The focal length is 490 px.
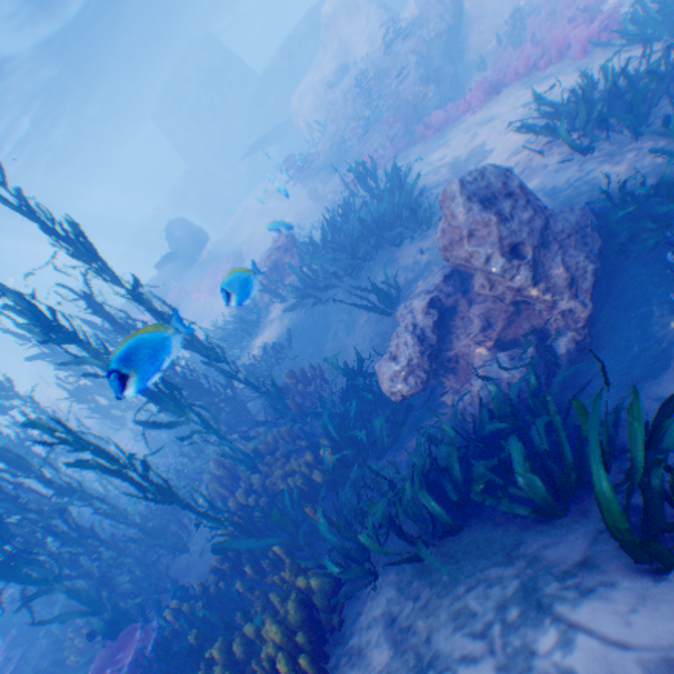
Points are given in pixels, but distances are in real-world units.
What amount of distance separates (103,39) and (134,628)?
30413mm

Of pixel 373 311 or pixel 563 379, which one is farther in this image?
pixel 373 311

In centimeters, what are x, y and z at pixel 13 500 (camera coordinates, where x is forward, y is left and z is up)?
(786, 496, -255)

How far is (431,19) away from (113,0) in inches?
653

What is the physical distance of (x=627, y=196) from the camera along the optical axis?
22.7 ft

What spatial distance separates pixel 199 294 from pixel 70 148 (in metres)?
23.7

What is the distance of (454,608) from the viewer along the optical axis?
162 inches

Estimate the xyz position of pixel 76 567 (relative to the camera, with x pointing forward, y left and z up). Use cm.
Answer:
(838, 431, -386)

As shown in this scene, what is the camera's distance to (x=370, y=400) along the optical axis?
883cm

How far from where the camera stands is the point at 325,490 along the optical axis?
8009 millimetres

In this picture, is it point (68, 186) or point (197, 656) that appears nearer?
point (197, 656)

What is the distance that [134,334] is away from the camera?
4.09 meters

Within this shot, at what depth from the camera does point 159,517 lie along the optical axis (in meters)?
10.4

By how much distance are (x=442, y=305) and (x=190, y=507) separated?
4.70 m

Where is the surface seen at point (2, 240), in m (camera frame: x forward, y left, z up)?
(43.28, 27.52, 7.81)

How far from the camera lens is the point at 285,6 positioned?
249 ft

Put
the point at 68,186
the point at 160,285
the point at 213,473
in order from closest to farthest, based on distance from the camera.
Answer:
the point at 213,473
the point at 160,285
the point at 68,186

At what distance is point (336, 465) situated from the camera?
7.69 meters

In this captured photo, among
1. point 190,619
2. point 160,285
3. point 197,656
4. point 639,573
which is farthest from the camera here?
point 160,285

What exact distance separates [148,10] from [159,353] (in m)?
33.5

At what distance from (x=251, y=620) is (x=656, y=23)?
41.2 ft

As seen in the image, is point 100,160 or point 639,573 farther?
point 100,160

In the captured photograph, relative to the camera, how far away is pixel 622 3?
1280 cm
